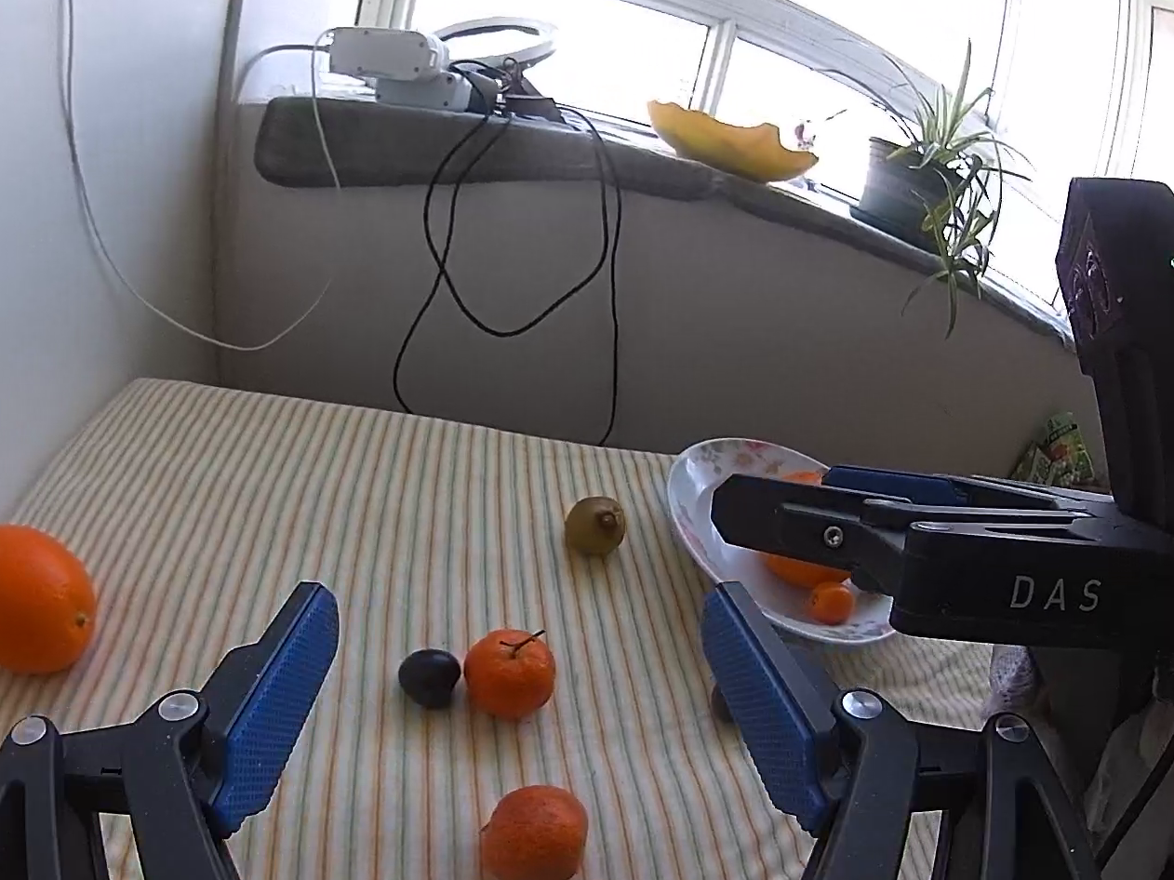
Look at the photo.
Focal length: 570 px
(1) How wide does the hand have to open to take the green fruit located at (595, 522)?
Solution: 33 mm.
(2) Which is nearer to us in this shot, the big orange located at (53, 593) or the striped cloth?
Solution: The big orange.
